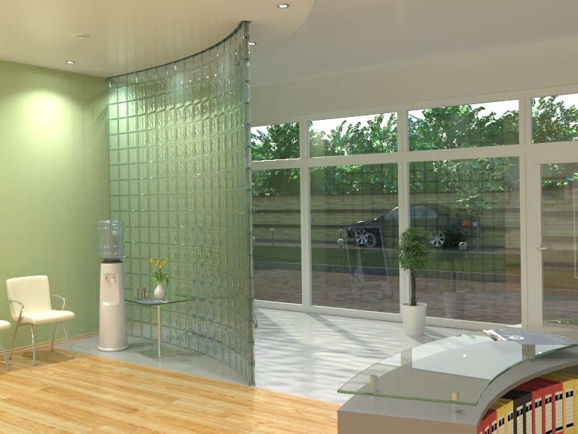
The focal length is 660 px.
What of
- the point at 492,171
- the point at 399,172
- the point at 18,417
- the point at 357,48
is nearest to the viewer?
the point at 18,417

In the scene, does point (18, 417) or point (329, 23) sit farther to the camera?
point (329, 23)

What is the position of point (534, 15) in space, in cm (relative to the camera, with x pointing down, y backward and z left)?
(-201, -658, -244)

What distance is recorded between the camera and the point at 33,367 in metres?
6.88

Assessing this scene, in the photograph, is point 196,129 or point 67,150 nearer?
point 196,129

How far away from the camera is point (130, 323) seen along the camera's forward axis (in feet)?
27.7

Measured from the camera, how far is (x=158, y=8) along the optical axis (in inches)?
219

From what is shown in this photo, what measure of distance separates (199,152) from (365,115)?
303cm

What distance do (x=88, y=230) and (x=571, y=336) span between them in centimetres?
681

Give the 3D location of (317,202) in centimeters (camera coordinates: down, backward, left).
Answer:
(-22, -992, -42)

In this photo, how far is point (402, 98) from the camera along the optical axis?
891 centimetres

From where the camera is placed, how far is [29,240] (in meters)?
7.70

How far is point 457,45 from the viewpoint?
7.83m

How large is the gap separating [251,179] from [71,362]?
2947 millimetres

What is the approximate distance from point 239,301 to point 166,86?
2937mm

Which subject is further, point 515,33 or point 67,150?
point 67,150

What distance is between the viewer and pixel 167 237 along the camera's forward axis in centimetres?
791

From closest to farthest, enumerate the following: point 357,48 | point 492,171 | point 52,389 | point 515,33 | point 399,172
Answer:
point 52,389 → point 515,33 → point 357,48 → point 492,171 → point 399,172

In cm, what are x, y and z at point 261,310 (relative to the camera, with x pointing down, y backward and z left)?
(145, -1026, 43)

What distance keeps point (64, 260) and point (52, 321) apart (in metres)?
1.20

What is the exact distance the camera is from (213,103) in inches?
276

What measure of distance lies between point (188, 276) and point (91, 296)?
5.37 ft

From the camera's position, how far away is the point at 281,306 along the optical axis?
1034 centimetres
